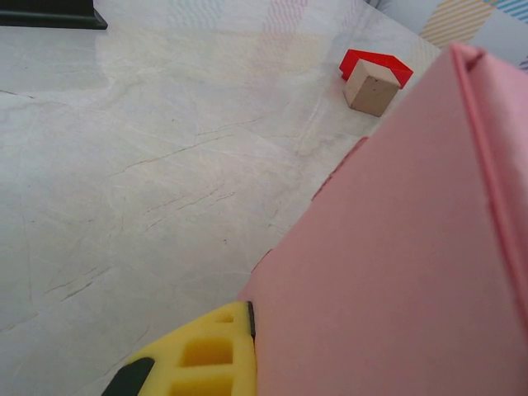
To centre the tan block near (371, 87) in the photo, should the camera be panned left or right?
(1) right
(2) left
(1) right

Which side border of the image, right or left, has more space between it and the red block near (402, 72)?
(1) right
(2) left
(2) left

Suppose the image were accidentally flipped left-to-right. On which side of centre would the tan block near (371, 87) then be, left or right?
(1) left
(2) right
(1) left

